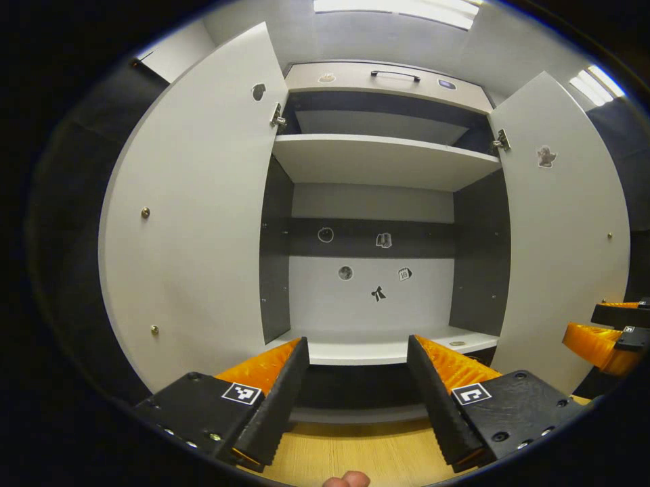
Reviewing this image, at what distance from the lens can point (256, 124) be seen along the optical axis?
0.848 feet

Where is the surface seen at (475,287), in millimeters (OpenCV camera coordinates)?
(351, 119, 411)

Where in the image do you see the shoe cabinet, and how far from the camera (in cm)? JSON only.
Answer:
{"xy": [380, 166], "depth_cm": 40.9}

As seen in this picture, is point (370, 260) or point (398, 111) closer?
point (398, 111)

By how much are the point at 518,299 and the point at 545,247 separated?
0.120 metres

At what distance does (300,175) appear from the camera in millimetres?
501

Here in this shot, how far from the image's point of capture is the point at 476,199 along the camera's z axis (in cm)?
41.7

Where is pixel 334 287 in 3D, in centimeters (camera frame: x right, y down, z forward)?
(2.4, 13.2, 55.7)

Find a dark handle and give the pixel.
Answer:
(395, 73)

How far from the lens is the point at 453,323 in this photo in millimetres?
493

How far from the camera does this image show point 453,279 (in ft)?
1.743

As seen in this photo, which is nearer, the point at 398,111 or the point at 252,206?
the point at 252,206

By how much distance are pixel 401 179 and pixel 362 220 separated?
0.523 feet

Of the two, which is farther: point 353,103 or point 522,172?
point 353,103

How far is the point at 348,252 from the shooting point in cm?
56.1

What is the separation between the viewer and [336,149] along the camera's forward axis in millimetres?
345

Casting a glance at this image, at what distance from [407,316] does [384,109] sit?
603 millimetres

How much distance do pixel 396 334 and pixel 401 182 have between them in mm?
446

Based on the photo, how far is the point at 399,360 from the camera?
0.283 m
